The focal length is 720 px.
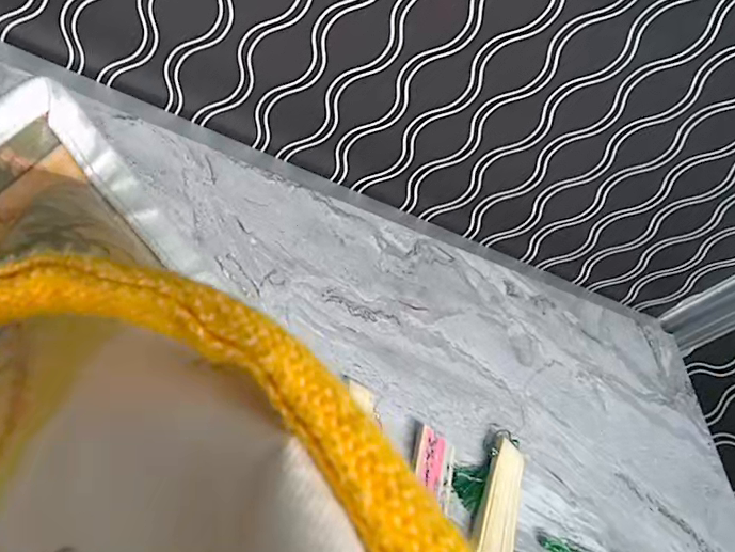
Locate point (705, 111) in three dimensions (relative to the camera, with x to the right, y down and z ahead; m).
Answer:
(0.269, -0.126, 0.664)

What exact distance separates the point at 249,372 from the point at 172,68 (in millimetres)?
457

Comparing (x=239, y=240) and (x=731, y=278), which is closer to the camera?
(x=239, y=240)

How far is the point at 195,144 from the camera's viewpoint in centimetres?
52.5

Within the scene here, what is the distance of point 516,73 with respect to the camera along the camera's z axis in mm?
593

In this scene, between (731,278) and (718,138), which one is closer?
(718,138)

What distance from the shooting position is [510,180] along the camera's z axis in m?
0.691

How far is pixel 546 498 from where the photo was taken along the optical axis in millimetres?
591

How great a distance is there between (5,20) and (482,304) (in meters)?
0.444

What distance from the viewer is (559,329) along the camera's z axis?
729 mm

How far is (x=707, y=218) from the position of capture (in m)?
0.782

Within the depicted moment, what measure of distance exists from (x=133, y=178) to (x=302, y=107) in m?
0.166

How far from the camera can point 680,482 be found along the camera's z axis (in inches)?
28.87

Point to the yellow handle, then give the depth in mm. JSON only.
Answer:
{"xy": [419, 537], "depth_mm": 89}

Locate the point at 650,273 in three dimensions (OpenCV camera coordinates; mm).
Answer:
(290, -1, 844)

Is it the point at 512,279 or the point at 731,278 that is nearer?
the point at 512,279

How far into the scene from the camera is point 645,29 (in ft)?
1.921

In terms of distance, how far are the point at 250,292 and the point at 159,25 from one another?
0.620 ft
